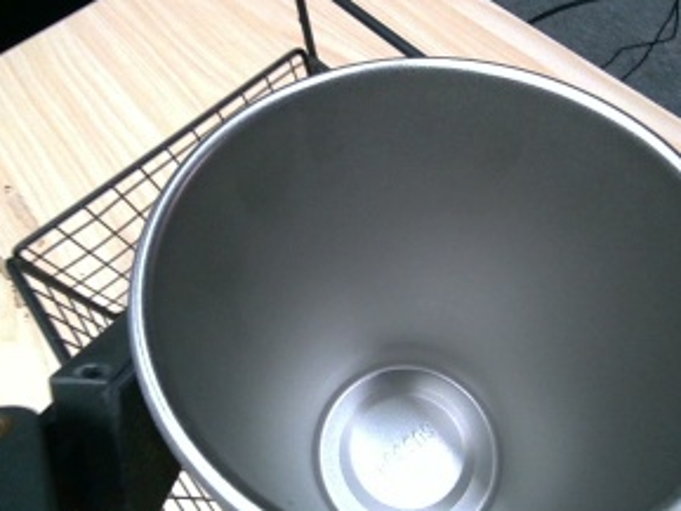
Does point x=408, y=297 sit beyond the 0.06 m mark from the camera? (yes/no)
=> Yes
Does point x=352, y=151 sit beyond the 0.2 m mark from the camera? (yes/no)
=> No
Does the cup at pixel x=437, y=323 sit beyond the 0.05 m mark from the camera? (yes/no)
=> Yes
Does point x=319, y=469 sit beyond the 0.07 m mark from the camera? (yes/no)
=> Yes
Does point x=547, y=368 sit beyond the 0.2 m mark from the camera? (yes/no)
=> No
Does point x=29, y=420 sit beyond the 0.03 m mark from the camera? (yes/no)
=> Yes
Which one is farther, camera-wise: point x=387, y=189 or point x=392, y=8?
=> point x=392, y=8
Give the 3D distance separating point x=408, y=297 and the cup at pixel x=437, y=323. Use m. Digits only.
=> 0.011
